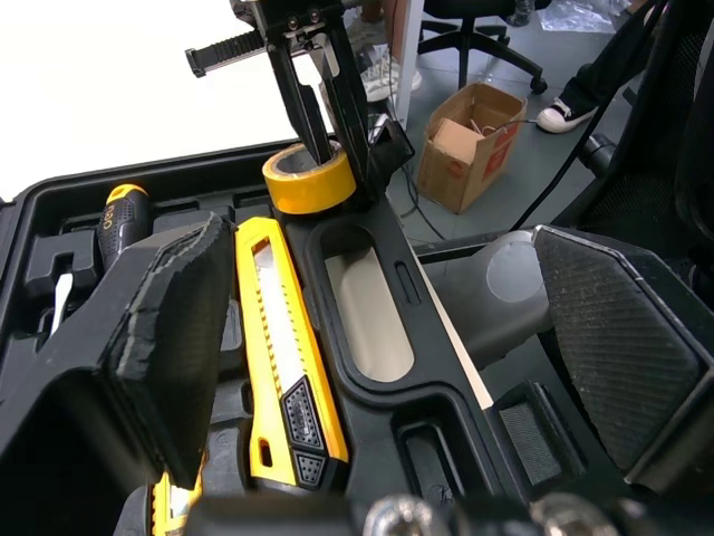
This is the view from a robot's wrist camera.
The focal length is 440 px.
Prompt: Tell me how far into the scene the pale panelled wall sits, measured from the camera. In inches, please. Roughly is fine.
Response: not visible

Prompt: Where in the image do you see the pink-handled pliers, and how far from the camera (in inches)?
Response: pink-handled pliers not found

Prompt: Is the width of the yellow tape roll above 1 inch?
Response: yes

